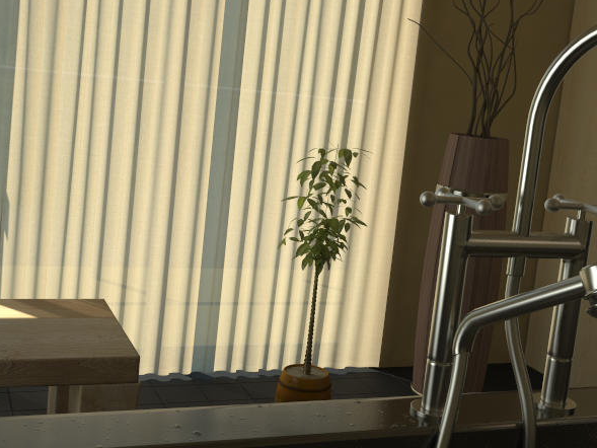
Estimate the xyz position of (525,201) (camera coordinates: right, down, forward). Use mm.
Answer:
(251, -25, 988)

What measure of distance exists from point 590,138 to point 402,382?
1181 millimetres

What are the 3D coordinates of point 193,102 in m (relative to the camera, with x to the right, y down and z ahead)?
(-0.35, -0.41, 3.00)

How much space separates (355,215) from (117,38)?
106 cm

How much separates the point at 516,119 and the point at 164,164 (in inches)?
56.4

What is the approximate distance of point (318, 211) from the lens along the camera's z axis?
104 inches

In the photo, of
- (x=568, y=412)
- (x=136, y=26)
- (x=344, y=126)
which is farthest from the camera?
(x=344, y=126)

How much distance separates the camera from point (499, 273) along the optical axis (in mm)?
2702

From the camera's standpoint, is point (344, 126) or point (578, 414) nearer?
point (578, 414)

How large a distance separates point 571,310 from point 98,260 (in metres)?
2.21

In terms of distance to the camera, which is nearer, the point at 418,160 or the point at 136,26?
the point at 136,26

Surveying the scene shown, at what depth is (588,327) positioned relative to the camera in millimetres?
3413

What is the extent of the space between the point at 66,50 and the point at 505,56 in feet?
5.46

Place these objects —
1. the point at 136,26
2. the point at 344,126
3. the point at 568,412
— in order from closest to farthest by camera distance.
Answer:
1. the point at 568,412
2. the point at 136,26
3. the point at 344,126

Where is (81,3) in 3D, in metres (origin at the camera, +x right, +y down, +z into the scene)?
(-0.68, -0.70, 2.83)

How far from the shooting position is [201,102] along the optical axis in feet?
9.96

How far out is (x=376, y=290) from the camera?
342 centimetres

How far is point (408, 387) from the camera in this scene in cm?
333

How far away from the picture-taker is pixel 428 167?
3.44m

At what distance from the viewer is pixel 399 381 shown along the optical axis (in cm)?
339

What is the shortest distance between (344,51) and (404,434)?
2373 millimetres

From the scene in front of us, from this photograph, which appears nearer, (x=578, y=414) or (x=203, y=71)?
(x=578, y=414)

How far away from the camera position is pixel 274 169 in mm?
3157
